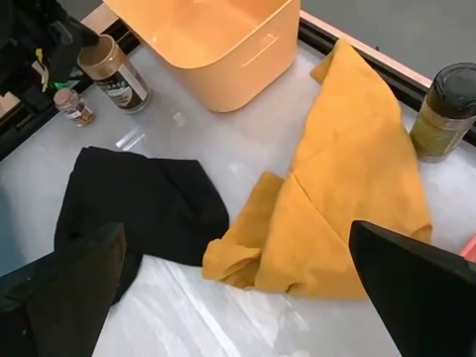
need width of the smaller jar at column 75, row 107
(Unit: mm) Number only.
39
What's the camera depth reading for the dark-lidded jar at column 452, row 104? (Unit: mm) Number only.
264
